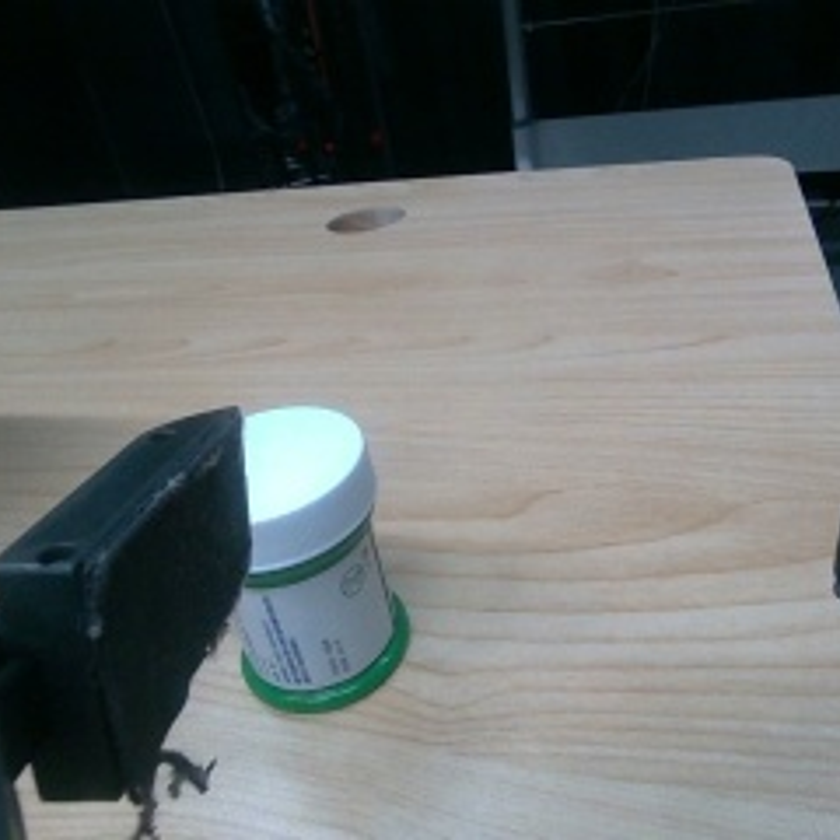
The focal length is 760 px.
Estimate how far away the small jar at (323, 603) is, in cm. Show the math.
Real size: about 6.4 cm
Edge pixels: (323, 411), (323, 708)
Size in pixels = 708 - 411 = 297 px
Depth = focal length * real size / size in pixels = 760 * 6.4 / 297 = 16.4 cm
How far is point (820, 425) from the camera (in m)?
0.232
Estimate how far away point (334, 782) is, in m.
0.151
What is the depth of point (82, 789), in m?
0.066
